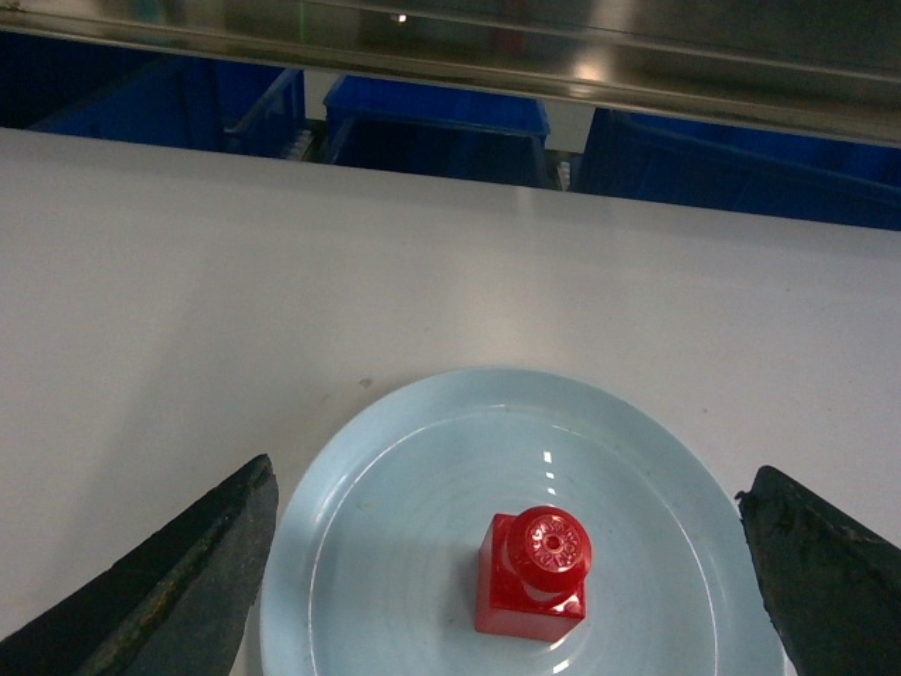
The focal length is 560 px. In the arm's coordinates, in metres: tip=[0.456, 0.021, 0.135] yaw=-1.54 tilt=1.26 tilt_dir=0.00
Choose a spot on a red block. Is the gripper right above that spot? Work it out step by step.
Red block: pixel (539, 578)
Where the gripper would land: (447, 652)
Error right in the image ≈ 0.022 m
Error up in the image ≈ 0.009 m
Image right, in the arm's axes = (cos(yaw), sin(yaw)) = (cos(-1.54), sin(-1.54)) = (0.031, -1.000)
Image up, in the arm's axes = (-sin(yaw), cos(yaw)) = (1.000, 0.031)
Move = error right × image right + error up × image up = 0.022 × (0.031, -1.000) + 0.009 × (1.000, 0.031) = (0.010, -0.022) m
Target = tip + move = (0.456, 0.021) + (0.010, -0.022) = (0.466, -0.001) m
Length of the move = √(0.010² + (-0.022)²) = 0.024 m
Lined up (within 0.02 m)? 0.024 ≥ 0.02, so no
